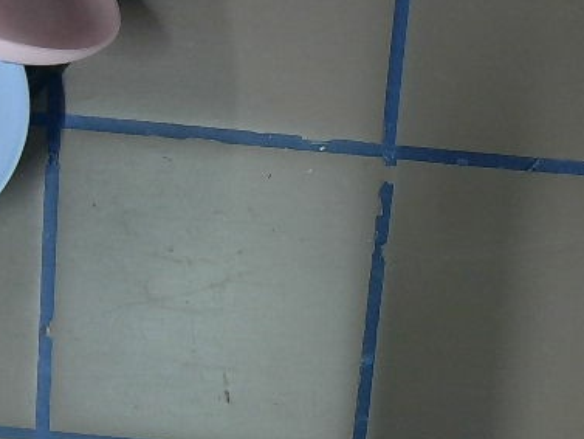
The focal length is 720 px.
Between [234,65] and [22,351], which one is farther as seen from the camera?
[22,351]

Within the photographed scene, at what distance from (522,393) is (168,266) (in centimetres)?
28.4

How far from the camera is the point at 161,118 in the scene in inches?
20.51

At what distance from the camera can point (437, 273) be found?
0.524 m

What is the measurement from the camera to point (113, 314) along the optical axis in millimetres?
541

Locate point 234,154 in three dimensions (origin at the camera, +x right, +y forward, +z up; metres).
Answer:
(-0.041, 0.521, 0.047)

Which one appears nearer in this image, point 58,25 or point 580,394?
point 58,25

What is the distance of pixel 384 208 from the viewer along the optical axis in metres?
0.520

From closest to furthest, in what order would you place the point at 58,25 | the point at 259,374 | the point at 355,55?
the point at 58,25 → the point at 355,55 → the point at 259,374

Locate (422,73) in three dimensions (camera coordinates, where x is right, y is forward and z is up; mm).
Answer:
(92, 507, 103)

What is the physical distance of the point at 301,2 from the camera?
50.5cm

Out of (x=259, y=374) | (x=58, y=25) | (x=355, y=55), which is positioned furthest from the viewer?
(x=259, y=374)

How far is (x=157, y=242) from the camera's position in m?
0.533

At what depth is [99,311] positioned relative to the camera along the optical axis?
542 millimetres

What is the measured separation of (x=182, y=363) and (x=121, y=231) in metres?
0.109

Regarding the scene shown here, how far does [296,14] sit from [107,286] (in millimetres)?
240

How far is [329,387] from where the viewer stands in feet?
1.771

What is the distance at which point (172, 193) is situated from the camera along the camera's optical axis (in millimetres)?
527

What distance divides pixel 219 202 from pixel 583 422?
322 mm

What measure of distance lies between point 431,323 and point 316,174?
0.460ft

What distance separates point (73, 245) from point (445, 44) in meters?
0.306

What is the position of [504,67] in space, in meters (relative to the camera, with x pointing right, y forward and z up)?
(0.150, 0.503, 0.107)
